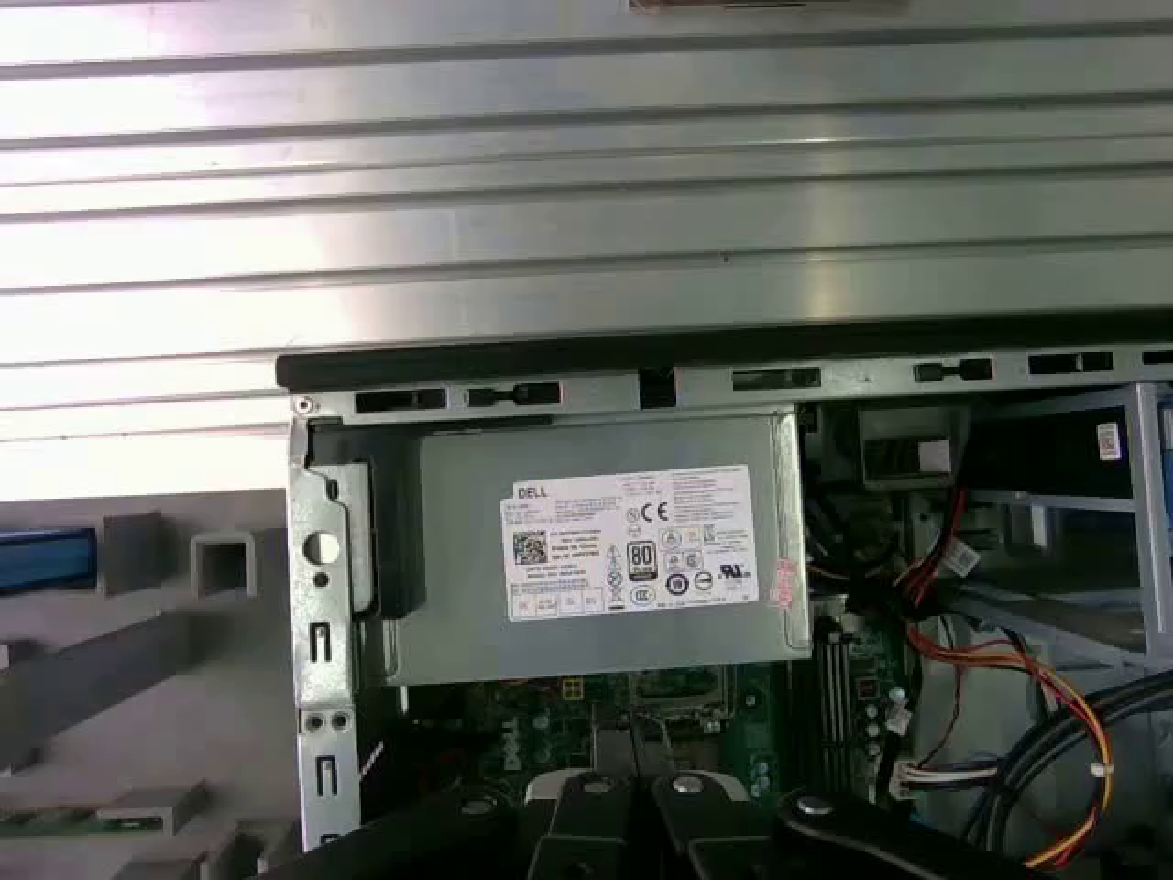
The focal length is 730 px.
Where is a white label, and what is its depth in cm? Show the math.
Pixel: (653, 539)
Opposite edges: (505, 552), (752, 533)
Size in the image = √((752 − 505)² + (552 − 533)²) = 248 px
Physical size ≈ 7.6 cm
Depth = focal length × physical size ÷ size in the image = 730 × 7.6 ÷ 248 = 22.4 cm
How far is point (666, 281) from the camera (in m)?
0.385
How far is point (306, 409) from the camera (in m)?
0.212
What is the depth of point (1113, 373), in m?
0.219
